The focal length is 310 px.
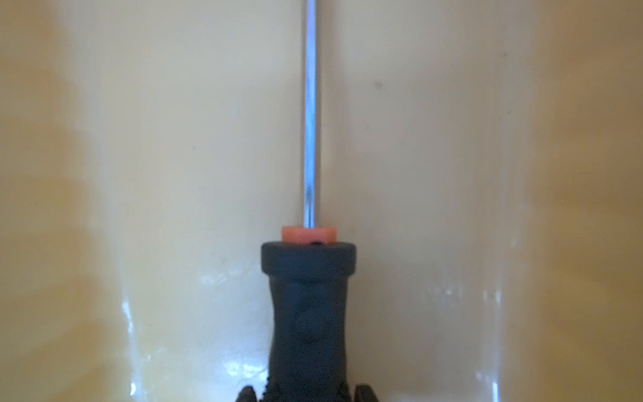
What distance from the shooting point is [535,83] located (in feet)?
0.292

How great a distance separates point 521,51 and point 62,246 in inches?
5.99

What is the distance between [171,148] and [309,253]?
0.060m

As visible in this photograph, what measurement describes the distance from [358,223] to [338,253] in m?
0.021

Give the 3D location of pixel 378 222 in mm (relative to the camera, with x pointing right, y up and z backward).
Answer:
(19, -7, -103)

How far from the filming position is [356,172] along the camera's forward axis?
4.00 inches

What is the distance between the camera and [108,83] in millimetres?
104

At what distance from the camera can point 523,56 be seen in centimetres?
9.0

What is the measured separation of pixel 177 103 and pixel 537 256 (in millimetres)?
121

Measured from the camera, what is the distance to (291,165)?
10.2 cm

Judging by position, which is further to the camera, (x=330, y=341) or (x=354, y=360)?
(x=354, y=360)

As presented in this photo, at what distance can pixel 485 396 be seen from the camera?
104mm

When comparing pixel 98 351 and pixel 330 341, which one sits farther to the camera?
pixel 98 351

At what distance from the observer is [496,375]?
10.2cm

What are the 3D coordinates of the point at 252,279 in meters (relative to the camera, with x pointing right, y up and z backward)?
(-0.025, -0.026, -0.107)

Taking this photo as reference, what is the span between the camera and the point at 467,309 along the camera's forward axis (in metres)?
0.103

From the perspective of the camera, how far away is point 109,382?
0.108 metres

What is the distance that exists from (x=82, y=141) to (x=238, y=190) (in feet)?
0.185

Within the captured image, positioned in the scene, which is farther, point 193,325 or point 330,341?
point 193,325

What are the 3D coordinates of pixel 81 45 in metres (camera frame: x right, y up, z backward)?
(-0.081, 0.049, -0.102)

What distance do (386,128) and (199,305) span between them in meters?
0.088
